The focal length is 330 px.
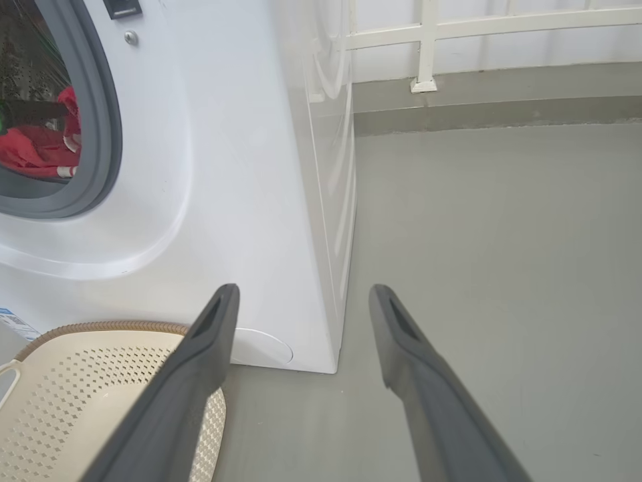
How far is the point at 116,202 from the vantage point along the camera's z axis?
0.28 meters

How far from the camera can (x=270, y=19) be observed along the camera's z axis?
160mm

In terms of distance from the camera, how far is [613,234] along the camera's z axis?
22.43 inches

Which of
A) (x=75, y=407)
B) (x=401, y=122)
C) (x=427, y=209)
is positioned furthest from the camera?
(x=401, y=122)

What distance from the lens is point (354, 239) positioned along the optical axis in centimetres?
63.5

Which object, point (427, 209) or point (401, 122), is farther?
point (401, 122)

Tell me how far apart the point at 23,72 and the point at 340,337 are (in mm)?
597

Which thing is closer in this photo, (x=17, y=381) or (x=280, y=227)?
(x=280, y=227)

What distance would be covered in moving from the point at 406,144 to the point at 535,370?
608 millimetres

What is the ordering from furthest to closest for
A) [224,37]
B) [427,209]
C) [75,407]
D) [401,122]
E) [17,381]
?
1. [401,122]
2. [427,209]
3. [75,407]
4. [17,381]
5. [224,37]

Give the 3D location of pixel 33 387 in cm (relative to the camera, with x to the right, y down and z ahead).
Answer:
(-36.9, 18.8, 38.0)

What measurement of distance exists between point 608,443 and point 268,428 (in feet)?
1.23

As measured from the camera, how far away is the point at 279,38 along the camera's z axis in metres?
0.17

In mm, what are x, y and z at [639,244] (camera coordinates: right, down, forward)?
(508, 5, 548)

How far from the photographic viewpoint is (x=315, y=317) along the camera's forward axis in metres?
0.33

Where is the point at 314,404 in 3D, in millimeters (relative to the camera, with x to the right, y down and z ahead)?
(-9, 210, 419)

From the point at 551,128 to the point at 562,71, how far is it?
21.4 cm

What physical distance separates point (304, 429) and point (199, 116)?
37.2cm

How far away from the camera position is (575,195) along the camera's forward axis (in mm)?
654

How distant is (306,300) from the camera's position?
1.036ft

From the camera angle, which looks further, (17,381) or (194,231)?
(17,381)

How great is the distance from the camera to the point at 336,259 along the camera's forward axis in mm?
380

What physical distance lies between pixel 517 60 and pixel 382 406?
102.3 cm
